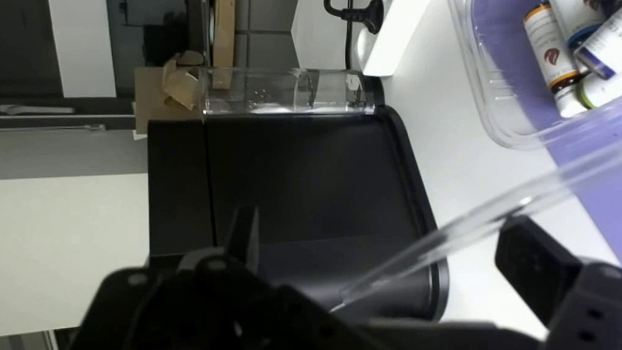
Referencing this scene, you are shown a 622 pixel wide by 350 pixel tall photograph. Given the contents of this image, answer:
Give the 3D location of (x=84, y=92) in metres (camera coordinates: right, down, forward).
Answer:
(-0.811, -0.296, 1.567)

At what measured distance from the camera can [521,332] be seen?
3.84 inches

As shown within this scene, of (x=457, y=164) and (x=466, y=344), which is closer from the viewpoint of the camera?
(x=466, y=344)

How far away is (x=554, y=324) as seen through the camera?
0.296ft

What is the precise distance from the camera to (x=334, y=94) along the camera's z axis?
23.14 inches

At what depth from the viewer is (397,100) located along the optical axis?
55.8 cm

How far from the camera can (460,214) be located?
1.479ft

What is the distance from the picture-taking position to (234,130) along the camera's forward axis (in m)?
0.517

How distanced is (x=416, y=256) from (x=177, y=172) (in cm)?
26.9

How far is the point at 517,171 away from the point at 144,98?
1.436m

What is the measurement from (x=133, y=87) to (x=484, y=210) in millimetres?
1531

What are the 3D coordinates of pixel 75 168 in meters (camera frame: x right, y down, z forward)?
(-0.667, -0.017, 1.242)

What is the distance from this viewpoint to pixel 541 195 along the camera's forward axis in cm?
33.5

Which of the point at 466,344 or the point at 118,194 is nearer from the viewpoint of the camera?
the point at 466,344

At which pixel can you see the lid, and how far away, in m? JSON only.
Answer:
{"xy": [451, 238], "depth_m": 0.442}

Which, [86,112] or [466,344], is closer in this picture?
[466,344]

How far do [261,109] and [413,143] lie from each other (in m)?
0.188

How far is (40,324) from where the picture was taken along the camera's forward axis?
1.424 metres
